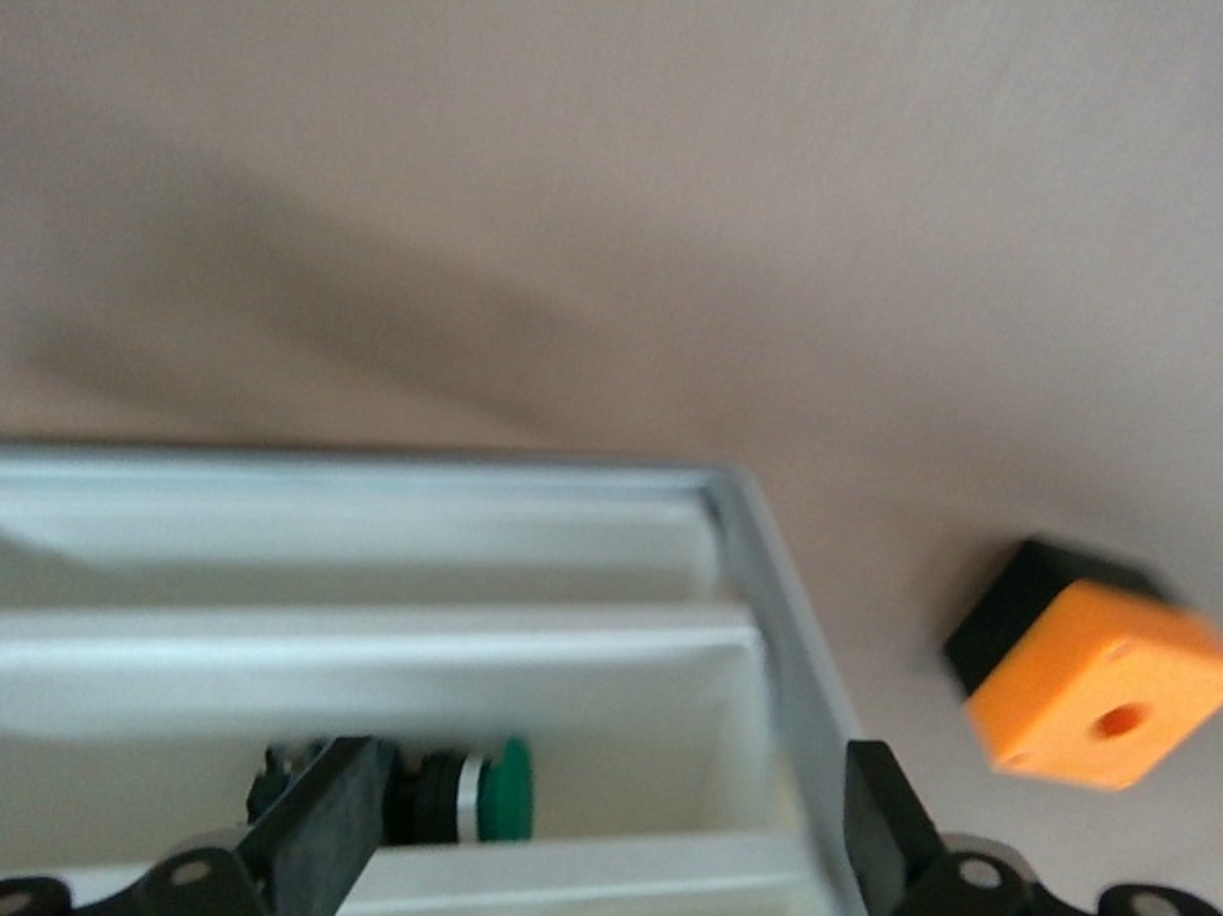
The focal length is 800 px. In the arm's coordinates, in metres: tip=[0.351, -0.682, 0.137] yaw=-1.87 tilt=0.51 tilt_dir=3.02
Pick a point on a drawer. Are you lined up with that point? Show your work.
Drawer: pixel (615, 886)
Where the gripper would land: (588, 431)
Gap right in the image ≈ -0.001 m
Gap up in the image ≈ -0.021 m
Image right, in the arm's axes = (cos(yaw), sin(yaw)) = (cos(-1.87), sin(-1.87)) = (-0.295, -0.956)
Image up, in the arm's axes = (-sin(yaw), cos(yaw)) = (0.956, -0.295)
Move = gap right × image right + gap up × image up = -0.001 × (-0.295, -0.956) + (-0.021) × (0.956, -0.295) = (-0.020, 0.007) m
Goal = tip + move = (0.351, -0.682) + (-0.020, 0.007) = (0.331, -0.675) m
Length of the move = √((-0.020)² + 0.007²) = 0.021 m
Lined up (within 0.02 m)? 0.021 ≥ 0.02, so no
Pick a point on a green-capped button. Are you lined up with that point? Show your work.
Green-capped button: pixel (461, 787)
Where the gripper would land: (588, 431)
Gap right in the image ≈ -0.043 m
Gap up in the image ≈ -0.053 m
Image right, in the arm's axes = (cos(yaw), sin(yaw)) = (cos(-1.87), sin(-1.87)) = (-0.295, -0.956)
Image up, in the arm's axes = (-sin(yaw), cos(yaw)) = (0.956, -0.295)
Move = gap right × image right + gap up × image up = -0.043 × (-0.295, -0.956) + (-0.053) × (0.956, -0.295) = (-0.038, 0.057) m
Goal = tip + move = (0.351, -0.682) + (-0.038, 0.057) = (0.313, -0.625) m
Length of the move = √((-0.038)² + 0.057²) = 0.069 m
Lined up (within 0.02 m)? 0.069 ≥ 0.02, so no
